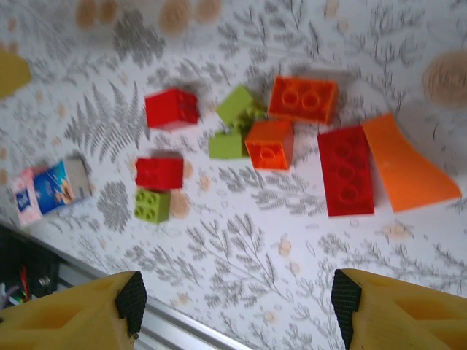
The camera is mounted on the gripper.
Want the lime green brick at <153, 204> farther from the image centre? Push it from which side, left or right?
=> right
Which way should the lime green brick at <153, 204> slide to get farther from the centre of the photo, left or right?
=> left
